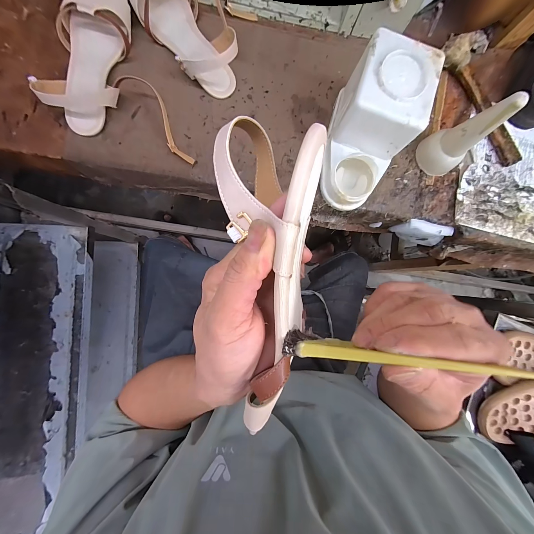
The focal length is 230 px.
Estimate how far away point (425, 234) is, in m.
0.434
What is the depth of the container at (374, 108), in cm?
34.5
